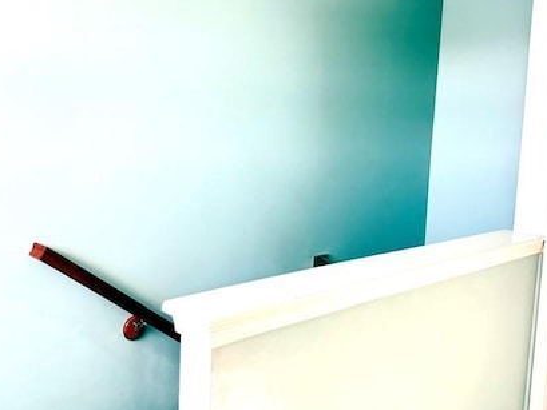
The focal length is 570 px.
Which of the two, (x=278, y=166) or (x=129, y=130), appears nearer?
(x=129, y=130)

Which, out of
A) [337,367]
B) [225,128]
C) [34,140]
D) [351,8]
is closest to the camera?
[337,367]

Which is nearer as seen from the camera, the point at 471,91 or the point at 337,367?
the point at 337,367

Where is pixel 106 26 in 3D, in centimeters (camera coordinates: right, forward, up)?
(-68, 226, 73)

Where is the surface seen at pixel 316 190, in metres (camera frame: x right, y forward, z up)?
(0.24, 3.27, 0.09)

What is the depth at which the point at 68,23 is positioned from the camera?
2.15 metres

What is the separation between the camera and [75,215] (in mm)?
2271

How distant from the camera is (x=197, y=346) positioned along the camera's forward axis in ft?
4.21

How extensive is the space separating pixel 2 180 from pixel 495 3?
3.15 meters

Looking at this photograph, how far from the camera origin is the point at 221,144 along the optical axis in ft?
9.03

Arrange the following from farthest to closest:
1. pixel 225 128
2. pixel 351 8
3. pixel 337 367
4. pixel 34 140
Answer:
pixel 351 8
pixel 225 128
pixel 34 140
pixel 337 367

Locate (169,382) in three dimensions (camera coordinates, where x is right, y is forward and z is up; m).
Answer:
(-0.50, 2.71, -0.84)

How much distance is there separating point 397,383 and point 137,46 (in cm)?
166

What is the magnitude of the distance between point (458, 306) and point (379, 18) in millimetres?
2080

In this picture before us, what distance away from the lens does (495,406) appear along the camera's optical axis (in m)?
2.36

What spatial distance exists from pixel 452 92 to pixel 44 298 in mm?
2942

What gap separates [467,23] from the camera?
383cm

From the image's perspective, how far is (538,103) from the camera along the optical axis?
242 centimetres

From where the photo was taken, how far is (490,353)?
227 cm

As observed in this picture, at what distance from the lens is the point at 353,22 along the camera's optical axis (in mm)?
3328

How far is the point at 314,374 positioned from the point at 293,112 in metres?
1.79

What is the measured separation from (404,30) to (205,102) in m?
1.67

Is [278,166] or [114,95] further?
[278,166]
